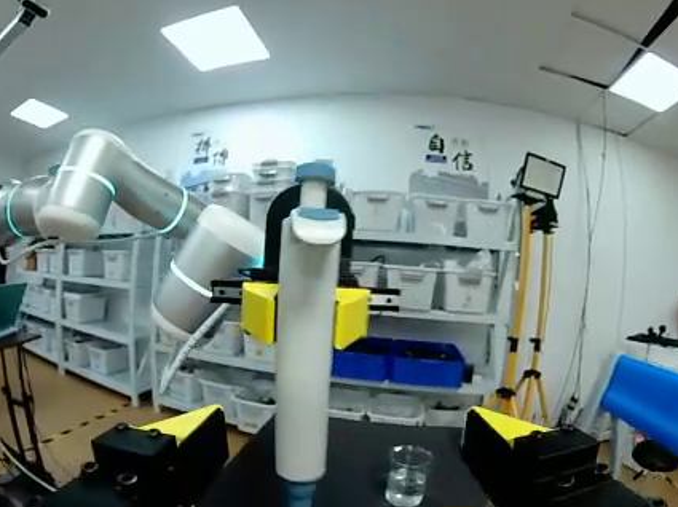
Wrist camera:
Would the white box located at (x=417, y=279) go between two walls 0.1 m apart?
(A) Yes
(B) No
Answer: (B)
